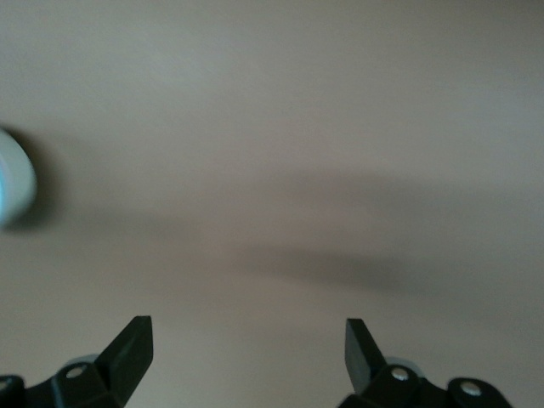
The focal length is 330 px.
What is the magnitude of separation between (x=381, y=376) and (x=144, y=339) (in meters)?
0.098

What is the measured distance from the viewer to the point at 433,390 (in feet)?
0.341

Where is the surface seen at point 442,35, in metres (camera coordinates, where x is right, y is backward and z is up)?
(0.157, -0.304, 0.159)

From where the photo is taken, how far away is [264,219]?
35.1 cm

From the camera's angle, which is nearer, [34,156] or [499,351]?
[34,156]

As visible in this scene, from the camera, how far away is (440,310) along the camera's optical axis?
365mm

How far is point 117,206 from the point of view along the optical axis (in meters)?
0.355

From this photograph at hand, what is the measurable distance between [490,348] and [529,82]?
0.288 m

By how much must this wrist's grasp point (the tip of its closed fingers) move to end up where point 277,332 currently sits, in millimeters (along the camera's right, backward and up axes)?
(15, -216, -88)

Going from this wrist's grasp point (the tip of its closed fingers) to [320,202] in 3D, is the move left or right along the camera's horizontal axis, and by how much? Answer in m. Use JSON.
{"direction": "right", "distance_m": 0.059}

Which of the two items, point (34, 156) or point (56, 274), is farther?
point (56, 274)

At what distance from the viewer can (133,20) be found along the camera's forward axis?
0.313 metres

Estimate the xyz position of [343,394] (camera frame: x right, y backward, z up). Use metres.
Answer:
(0.084, -0.393, -0.228)

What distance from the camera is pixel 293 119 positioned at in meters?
0.328

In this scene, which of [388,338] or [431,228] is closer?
[431,228]

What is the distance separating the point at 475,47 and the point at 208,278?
1.164 ft

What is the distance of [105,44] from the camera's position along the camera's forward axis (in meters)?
0.319

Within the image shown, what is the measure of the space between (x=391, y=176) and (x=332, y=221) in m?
0.075

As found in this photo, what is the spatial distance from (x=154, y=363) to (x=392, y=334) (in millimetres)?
285

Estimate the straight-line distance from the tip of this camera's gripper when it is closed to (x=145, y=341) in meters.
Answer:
0.050

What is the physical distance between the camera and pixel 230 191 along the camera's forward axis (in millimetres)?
346

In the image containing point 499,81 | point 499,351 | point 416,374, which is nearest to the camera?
point 416,374

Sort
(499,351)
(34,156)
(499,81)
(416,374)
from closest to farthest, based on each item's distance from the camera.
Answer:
1. (416,374)
2. (499,81)
3. (34,156)
4. (499,351)

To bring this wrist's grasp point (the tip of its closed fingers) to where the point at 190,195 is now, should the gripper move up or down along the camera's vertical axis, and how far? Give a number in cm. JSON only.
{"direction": "up", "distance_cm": 7.0}

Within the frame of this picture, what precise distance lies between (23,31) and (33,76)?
0.041m

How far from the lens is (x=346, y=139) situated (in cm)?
33.0

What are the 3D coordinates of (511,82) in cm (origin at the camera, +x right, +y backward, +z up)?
(22.6, -31.1, 11.7)
